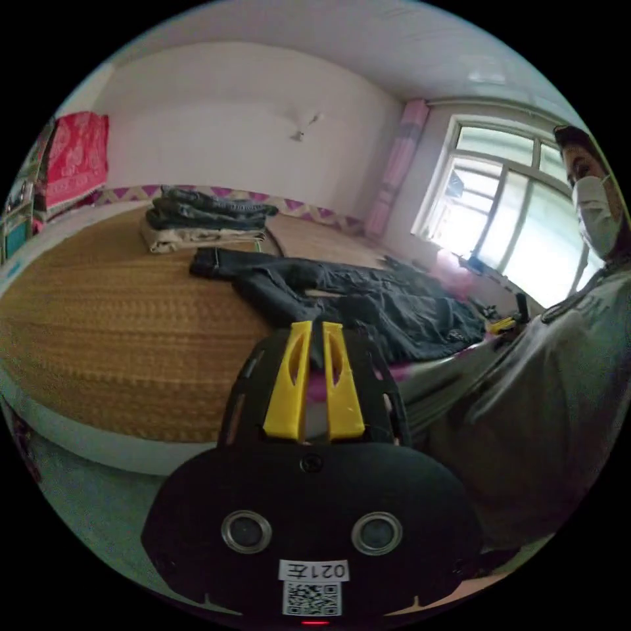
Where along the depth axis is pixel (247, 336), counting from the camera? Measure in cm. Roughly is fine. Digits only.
24
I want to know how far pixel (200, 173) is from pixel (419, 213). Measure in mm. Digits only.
2543
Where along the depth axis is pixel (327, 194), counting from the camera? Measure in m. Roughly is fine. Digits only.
2.09
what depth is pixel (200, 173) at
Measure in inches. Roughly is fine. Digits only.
55
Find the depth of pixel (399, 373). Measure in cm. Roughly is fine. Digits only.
31
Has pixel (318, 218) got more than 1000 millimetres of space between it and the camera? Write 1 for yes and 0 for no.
1
